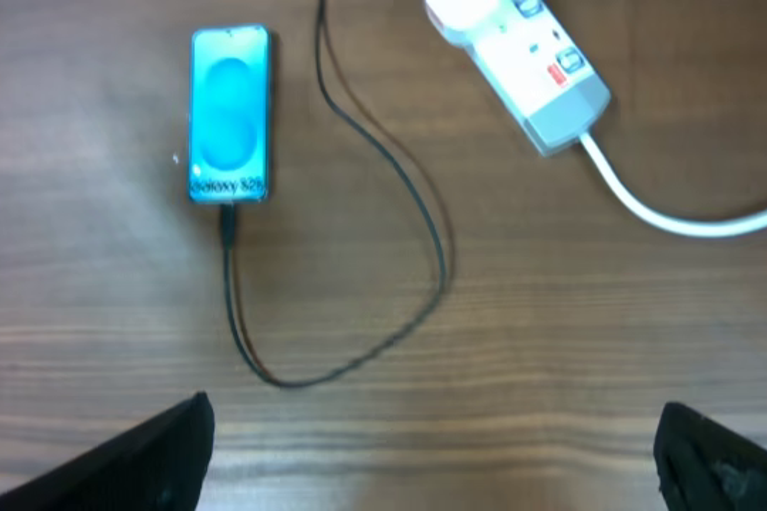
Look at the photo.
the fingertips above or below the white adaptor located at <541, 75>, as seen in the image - Below.
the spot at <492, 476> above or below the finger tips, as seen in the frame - Below.
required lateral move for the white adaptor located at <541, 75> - Right.
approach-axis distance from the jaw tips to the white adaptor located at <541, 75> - 294mm.
